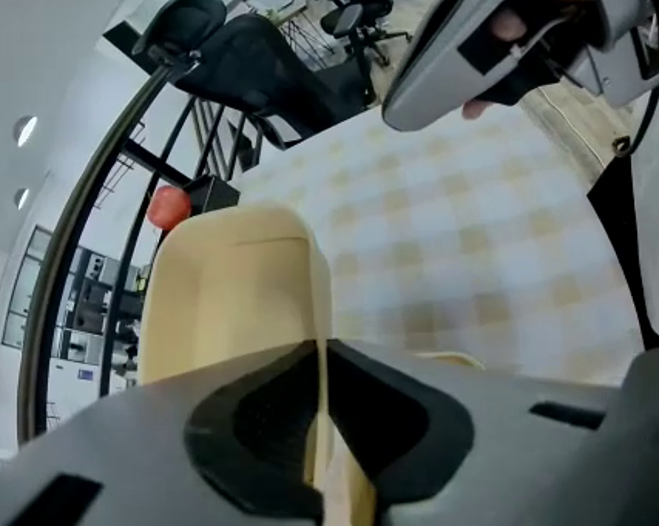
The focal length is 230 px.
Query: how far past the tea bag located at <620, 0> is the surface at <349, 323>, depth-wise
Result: not in this picture
